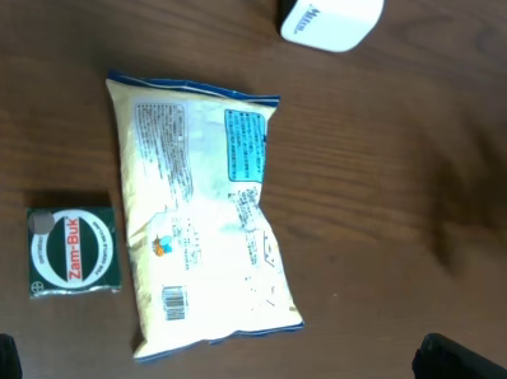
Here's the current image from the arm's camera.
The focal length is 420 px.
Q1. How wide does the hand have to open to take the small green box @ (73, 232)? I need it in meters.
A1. 0.060 meters

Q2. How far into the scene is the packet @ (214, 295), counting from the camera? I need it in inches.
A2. 11.9 inches

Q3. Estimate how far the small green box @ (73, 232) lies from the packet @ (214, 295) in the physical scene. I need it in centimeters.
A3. 11.1 centimeters

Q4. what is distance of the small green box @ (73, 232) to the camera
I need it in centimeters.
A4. 29.5 centimeters

